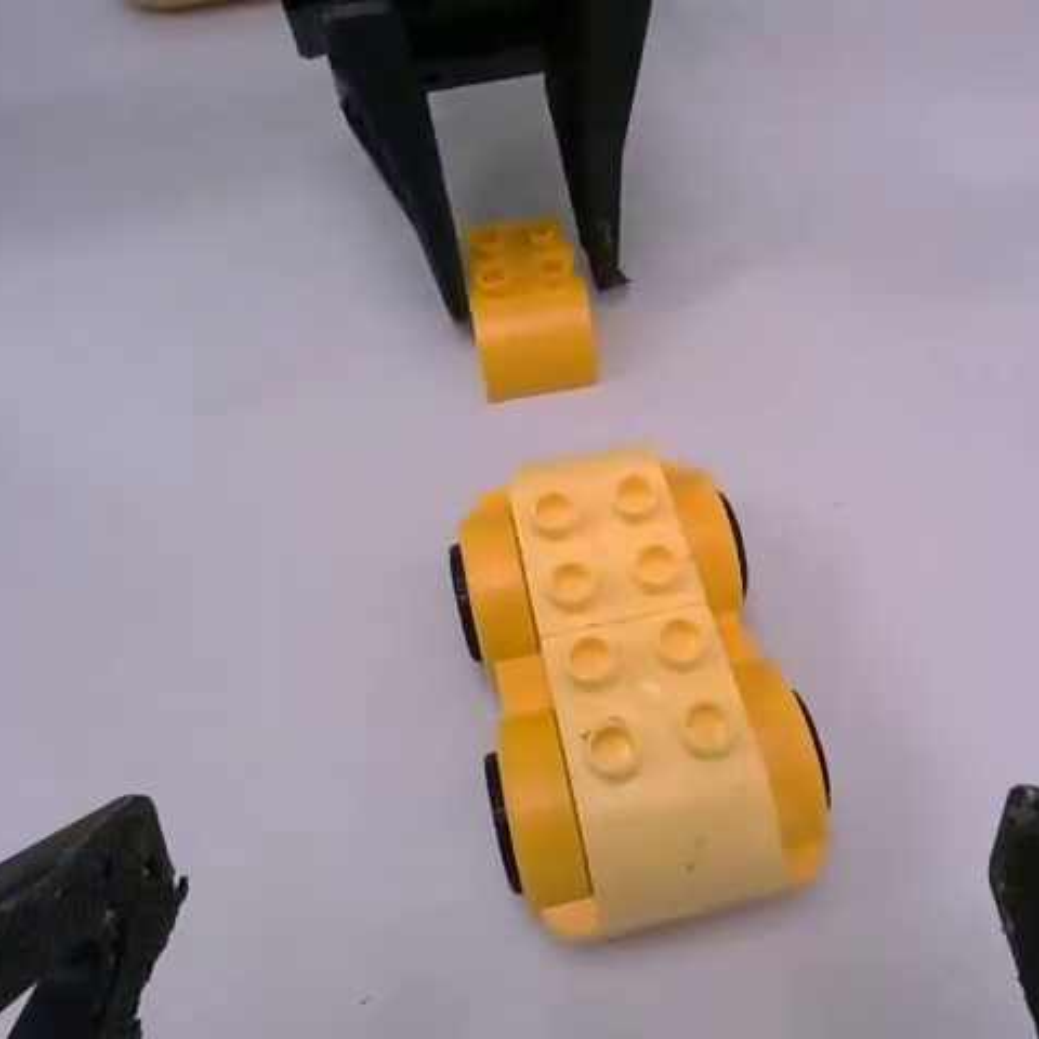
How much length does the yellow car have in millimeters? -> The estimated length of the yellow car is 88 mm.
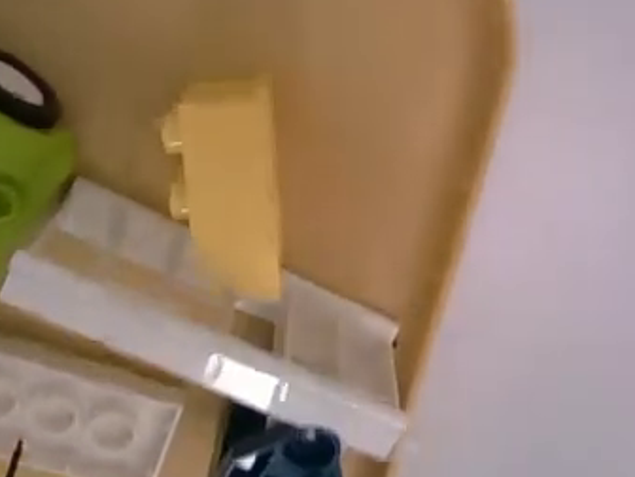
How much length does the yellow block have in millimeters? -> The estimated length of the yellow block is 50 mm.
